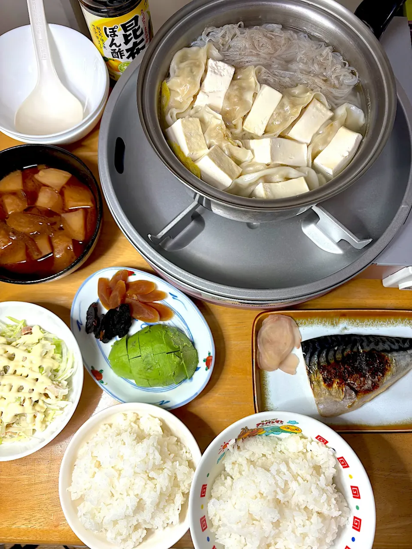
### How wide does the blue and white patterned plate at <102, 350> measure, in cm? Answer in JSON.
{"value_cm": 14.6}

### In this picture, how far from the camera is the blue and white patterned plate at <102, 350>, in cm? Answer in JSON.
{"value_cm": 73.3}

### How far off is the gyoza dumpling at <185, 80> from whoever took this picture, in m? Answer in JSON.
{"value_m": 0.634}

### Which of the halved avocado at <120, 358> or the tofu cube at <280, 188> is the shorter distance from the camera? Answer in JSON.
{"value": "tofu cube"}

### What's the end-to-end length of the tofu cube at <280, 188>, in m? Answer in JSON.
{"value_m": 0.055}

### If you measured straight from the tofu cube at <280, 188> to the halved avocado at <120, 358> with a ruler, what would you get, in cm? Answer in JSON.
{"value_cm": 26.5}

